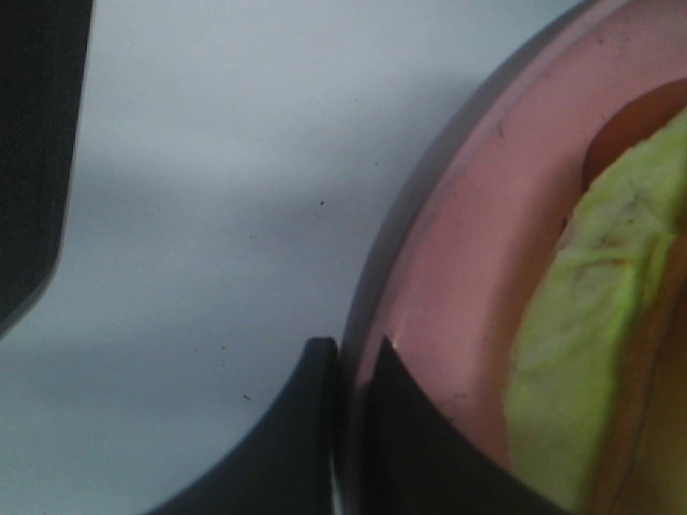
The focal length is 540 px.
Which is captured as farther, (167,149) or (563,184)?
(167,149)

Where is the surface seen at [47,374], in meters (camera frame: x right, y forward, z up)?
(-0.119, 0.218, -0.056)

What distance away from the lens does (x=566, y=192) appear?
120mm

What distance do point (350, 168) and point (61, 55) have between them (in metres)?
0.118

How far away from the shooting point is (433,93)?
0.806 feet

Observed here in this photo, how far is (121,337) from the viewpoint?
225mm

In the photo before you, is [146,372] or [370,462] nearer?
[370,462]

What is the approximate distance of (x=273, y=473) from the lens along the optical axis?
0.068 m

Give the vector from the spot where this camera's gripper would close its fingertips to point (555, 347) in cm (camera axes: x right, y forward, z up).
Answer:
(4.7, 0.1, 0.7)

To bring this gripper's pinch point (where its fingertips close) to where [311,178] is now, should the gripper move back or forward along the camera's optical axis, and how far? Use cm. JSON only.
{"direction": "forward", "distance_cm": 11.5}

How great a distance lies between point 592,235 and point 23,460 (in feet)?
0.771

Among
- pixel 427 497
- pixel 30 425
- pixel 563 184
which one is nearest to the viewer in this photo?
pixel 427 497

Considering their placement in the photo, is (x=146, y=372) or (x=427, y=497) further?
(x=146, y=372)

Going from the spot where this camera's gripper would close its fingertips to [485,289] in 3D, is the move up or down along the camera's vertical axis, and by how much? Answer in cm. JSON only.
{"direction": "up", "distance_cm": 1.9}

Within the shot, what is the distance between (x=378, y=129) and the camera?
24.0 centimetres

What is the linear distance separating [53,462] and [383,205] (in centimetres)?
18.2

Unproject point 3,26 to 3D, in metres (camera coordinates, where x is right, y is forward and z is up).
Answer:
(-0.111, 0.177, 0.069)

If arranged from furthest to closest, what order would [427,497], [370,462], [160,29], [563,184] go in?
[160,29] > [563,184] > [370,462] > [427,497]

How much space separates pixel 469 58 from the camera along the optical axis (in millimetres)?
247

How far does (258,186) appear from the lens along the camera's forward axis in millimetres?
227

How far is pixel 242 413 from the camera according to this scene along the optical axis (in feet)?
0.853

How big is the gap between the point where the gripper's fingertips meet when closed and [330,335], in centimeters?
14.7

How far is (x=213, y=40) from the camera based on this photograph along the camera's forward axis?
0.203m

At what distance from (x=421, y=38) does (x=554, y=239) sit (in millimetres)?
143

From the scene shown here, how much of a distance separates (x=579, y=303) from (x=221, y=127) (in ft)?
0.490

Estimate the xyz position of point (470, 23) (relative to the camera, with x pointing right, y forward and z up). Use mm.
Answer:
(57, 242, 96)

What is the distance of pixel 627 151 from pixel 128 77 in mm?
165
